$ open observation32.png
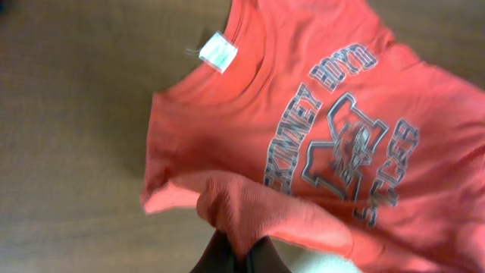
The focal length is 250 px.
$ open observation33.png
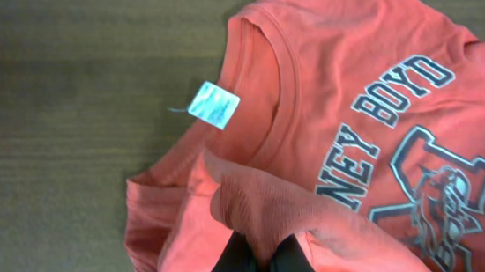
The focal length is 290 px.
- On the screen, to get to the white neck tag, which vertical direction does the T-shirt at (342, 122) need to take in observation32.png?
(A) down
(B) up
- B
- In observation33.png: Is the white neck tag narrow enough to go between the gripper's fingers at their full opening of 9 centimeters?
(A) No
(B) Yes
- B
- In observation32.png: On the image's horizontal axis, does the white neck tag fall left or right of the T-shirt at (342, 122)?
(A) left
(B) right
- A
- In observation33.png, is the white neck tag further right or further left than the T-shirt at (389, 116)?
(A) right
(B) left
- B
